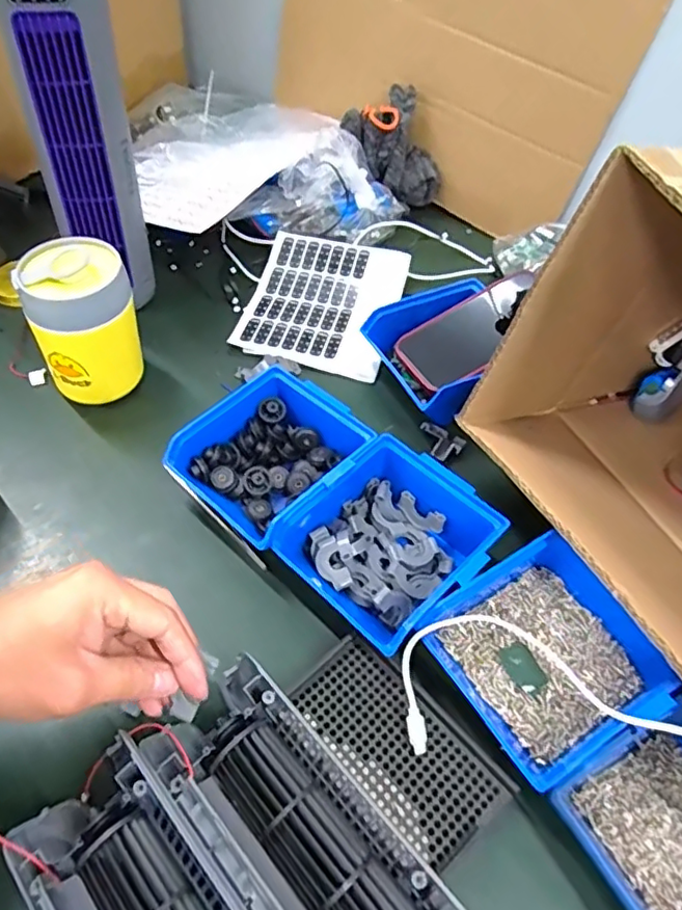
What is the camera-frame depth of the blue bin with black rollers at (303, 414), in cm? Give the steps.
Edge pixels: (318, 385), (202, 504)
True size across the view ≈ 14.2 cm
Size in pixels = √((318 - 202)² + (504 - 385)²) = 166 px
Focal length ≈ 600 px
Distance from the camera = focal length × true size / size in pixels = 600 × 14.2 / 166 = 51.3 cm
